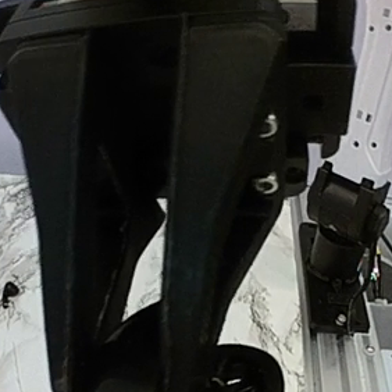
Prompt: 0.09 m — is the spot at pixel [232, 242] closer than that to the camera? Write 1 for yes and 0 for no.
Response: 0

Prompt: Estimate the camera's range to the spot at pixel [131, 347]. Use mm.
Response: 87 mm

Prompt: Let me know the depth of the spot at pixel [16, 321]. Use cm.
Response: 45.9 cm

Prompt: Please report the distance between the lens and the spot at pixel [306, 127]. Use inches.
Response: 5.2 in

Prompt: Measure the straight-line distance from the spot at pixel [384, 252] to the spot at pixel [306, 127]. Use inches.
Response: 21.0 in

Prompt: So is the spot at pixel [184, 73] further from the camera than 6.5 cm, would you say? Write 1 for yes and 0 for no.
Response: 1

